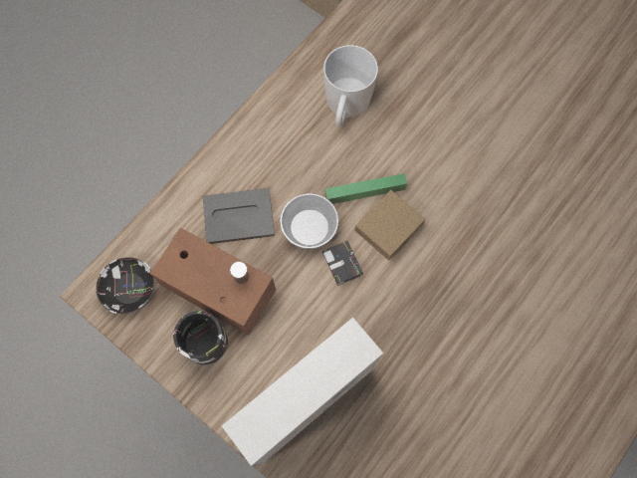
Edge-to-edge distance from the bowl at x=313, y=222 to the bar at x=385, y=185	0.6 centimetres
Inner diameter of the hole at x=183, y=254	1.3 centimetres
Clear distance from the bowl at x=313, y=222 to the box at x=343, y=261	0.8 centimetres
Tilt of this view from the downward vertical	19°
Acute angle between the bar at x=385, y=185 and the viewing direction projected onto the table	78°
